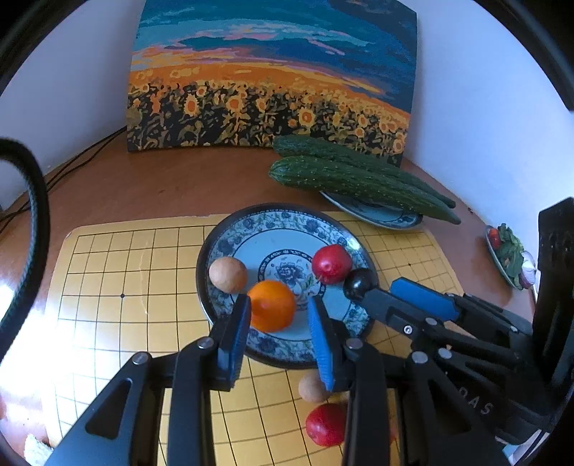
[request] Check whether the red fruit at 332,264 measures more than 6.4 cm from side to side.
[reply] No
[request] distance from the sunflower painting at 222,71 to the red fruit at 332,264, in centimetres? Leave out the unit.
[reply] 29.3
